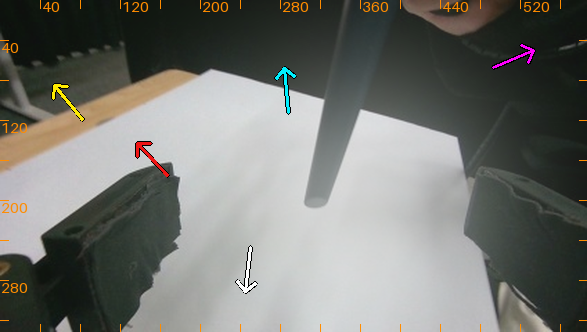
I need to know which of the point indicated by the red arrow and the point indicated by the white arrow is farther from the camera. the point indicated by the red arrow
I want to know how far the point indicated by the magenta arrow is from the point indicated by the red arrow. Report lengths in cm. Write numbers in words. forty-two centimetres
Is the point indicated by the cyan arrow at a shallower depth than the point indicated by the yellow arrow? yes
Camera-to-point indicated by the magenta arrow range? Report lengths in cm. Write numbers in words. twenty-one centimetres
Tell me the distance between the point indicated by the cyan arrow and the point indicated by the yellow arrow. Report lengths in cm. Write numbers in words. one hundred sixty centimetres
